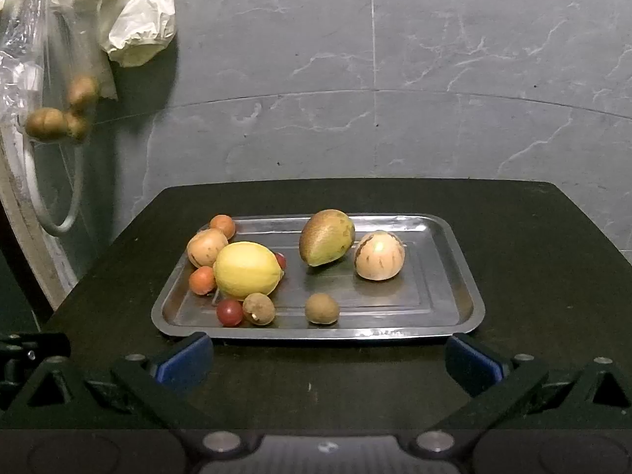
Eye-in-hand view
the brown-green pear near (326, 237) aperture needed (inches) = 2.4
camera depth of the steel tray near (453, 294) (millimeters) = 328
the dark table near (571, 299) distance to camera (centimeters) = 30.3
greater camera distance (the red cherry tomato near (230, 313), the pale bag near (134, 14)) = pale bag
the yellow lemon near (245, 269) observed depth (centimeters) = 31.3
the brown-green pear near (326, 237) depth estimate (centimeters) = 35.9
